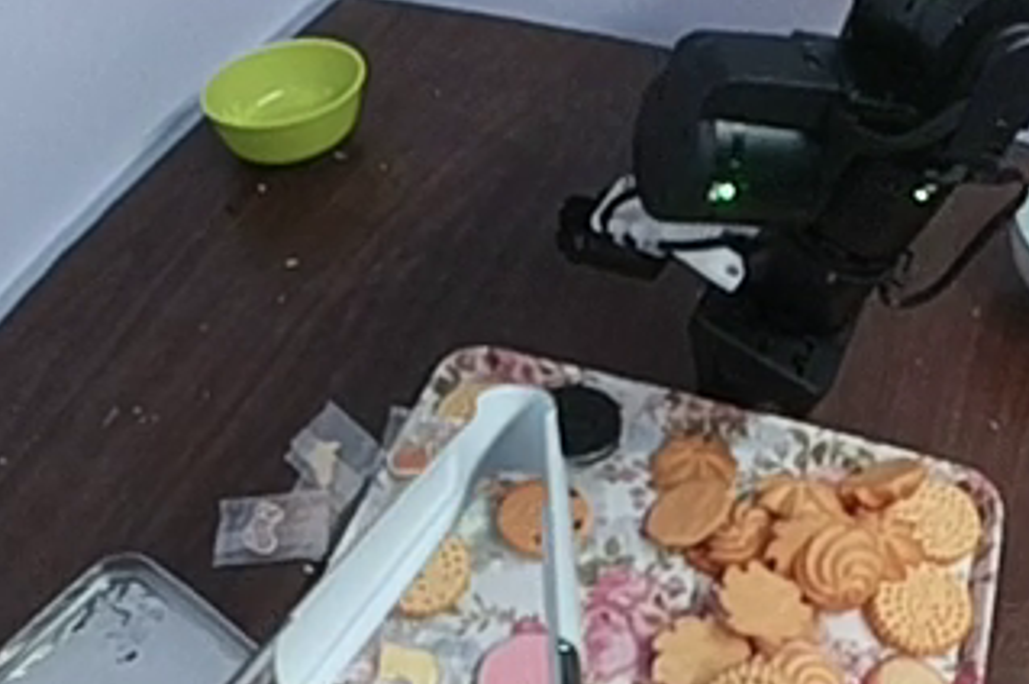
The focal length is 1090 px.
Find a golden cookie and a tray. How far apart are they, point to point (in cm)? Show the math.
Golden cookie: pixel (691, 650), depth ≈ 46.3 cm
Tray: pixel (633, 585), depth ≈ 49.3 cm
Difference across the image ≈ 3.5 cm
Depth difference = 49.3 - 46.3 = 3.0 cm
Distance = sqrt(difference across the image^2 + depth difference^2) = sqrt(3.5^2 + 3.0^2) = 4.6 cm
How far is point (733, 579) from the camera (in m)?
0.475
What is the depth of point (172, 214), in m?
0.672
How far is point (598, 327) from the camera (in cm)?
59.8
